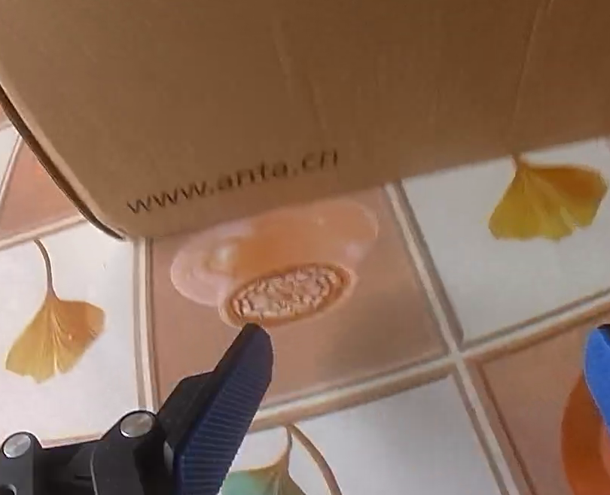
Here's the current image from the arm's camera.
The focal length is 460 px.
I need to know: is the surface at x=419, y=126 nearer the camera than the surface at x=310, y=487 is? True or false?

False.

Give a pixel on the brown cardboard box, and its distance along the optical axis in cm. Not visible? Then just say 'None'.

x=385, y=24, 11.0 centimetres

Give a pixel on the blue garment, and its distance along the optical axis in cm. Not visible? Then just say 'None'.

None

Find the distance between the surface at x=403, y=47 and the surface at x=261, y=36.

3.9 centimetres.

